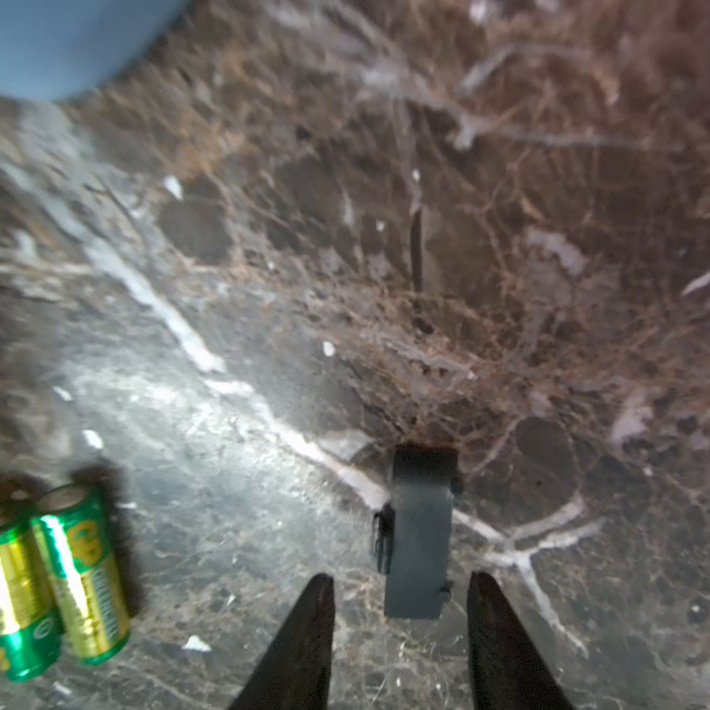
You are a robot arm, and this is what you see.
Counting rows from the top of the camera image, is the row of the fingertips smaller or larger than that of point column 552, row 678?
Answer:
Smaller
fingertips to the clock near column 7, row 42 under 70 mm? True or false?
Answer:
False
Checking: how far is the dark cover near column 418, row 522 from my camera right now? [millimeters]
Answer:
111
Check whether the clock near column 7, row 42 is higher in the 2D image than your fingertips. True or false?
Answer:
True
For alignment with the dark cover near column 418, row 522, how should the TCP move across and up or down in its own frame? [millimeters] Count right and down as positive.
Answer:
[5, -2]
